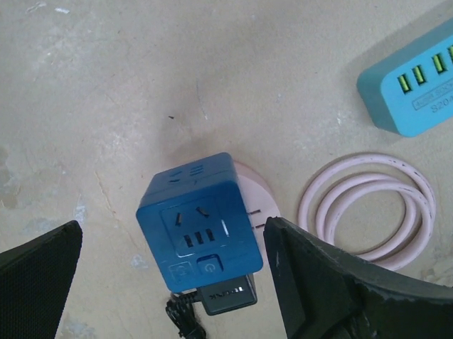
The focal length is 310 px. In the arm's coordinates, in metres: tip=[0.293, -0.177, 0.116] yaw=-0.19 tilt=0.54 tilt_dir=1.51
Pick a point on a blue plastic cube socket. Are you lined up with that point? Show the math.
Blue plastic cube socket: at (192, 214)
Spot straight below the gripper: (181, 206)
Gap right in the picture: about 0.006 m
Gap up in the picture: about -0.004 m
Picture right, in the arm's axes = (cos(yaw), sin(yaw)) = (cos(-0.19), sin(-0.19)) = (0.982, -0.189)
Picture up, in the arm's axes = (-sin(yaw), cos(yaw)) = (0.189, 0.982)
Move = gap right * picture right + gap up * picture up = 0.006 * (0.982, -0.189) + (-0.004) * (0.189, 0.982) = (0.005, -0.005) m
New position = tip + move = (0.293, -0.177) + (0.005, -0.005) = (0.298, -0.182) m
Length of the move = sqrt(0.005^2 + (-0.005)^2) = 0.007 m
Lined up (within 0.02 m)? 0.007 < 0.02, so yes
